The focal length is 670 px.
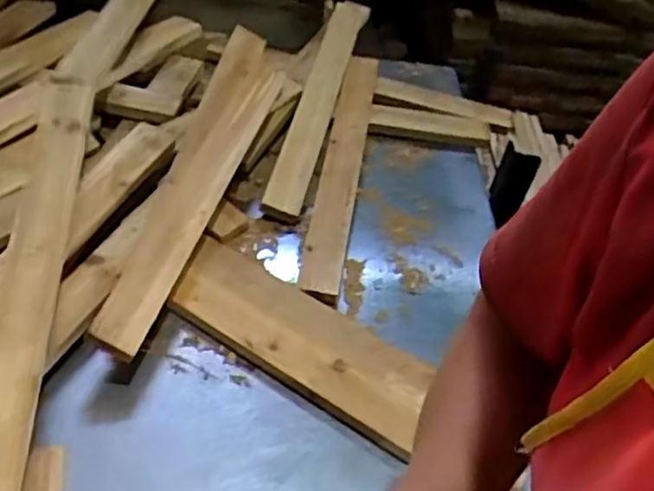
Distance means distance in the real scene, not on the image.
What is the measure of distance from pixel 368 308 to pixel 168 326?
0.23m

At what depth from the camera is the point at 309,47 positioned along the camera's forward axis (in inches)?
45.64

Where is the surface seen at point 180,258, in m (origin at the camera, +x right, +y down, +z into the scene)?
(-0.165, 0.015, 0.752)

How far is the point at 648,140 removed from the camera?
27.4 cm

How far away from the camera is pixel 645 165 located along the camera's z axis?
0.895 feet

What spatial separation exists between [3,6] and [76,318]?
762 millimetres

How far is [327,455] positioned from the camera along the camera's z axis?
65.0 centimetres

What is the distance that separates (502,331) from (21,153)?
24.91 inches

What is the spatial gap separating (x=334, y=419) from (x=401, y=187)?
16.05 inches

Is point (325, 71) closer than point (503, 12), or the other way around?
point (325, 71)

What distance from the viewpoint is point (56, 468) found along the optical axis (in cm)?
58.6

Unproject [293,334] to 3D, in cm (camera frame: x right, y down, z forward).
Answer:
(-3.6, 9.6, 72.4)

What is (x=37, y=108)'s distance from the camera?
818 mm

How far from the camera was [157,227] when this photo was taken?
2.535 ft

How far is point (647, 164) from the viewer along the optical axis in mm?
272

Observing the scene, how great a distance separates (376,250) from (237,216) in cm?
18.7

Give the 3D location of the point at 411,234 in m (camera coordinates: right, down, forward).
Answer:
(0.113, -0.015, 0.897)

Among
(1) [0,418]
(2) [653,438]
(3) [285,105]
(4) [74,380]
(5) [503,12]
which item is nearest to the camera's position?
(2) [653,438]

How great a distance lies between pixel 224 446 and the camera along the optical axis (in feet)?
2.12

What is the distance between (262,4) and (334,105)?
11.41 inches

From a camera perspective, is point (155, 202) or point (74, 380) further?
point (155, 202)

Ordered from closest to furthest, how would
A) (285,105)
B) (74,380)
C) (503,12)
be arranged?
(74,380) < (285,105) < (503,12)

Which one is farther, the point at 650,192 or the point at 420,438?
the point at 420,438
